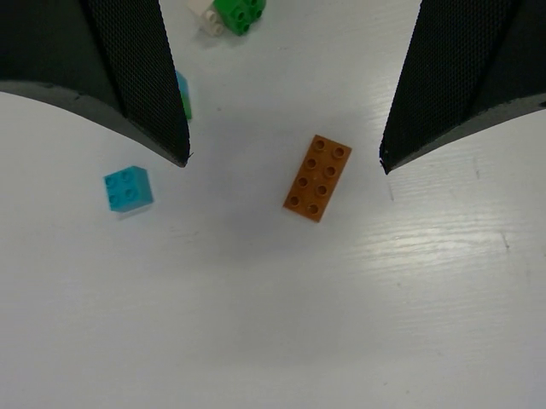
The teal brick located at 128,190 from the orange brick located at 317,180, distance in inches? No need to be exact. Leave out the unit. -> 6
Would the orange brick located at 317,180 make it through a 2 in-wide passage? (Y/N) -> Y.
